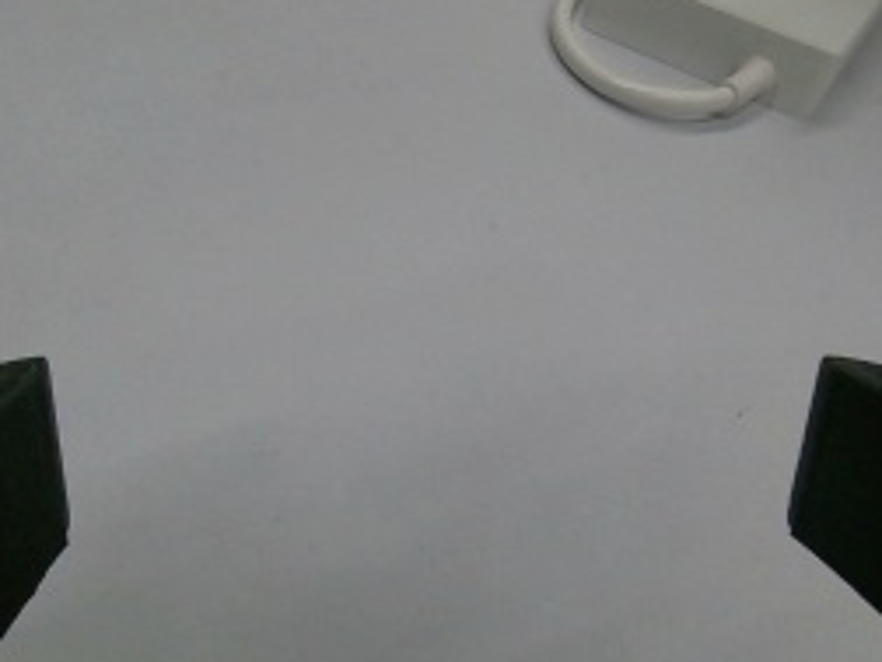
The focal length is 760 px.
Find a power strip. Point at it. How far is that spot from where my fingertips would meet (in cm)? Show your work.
Where the fingertips would meet: at (446, 392), depth ≈ 11.2 cm
Power strip: at (768, 19), depth ≈ 24.6 cm
Ahead = object depth − fingertip depth = 24.6 − 11.2 = 13.4 cm
Right of the fingertips ≈ 11.7 cm
Down from the fingertips ≈ -11.9 cm
Straight-line distance = √(ahead² + right² + down²) = √(13.4² + 11.7² + (-11.9)²) = 21.4 cm
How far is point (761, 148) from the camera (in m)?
0.245
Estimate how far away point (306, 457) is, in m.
0.164
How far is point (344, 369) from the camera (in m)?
0.179
